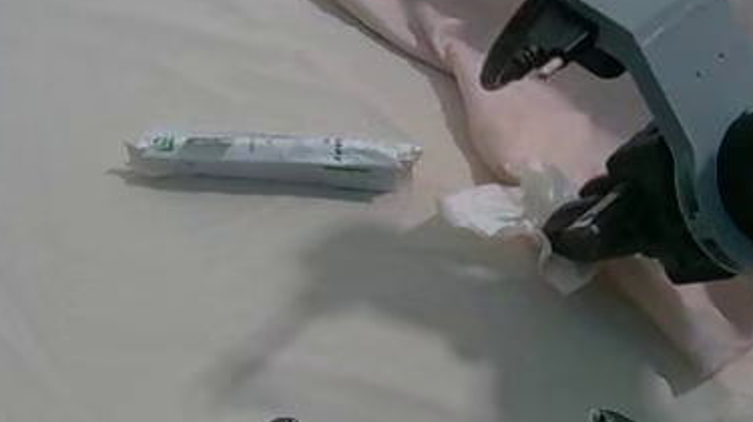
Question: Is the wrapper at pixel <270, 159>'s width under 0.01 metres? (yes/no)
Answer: no

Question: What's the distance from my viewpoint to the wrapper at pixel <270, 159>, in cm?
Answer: 40.7 centimetres

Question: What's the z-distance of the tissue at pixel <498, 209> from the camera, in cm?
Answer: 38.5 centimetres

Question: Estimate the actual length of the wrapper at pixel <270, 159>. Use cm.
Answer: 14.1 centimetres

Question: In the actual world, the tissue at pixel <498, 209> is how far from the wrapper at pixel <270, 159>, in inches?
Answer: 4.5 inches

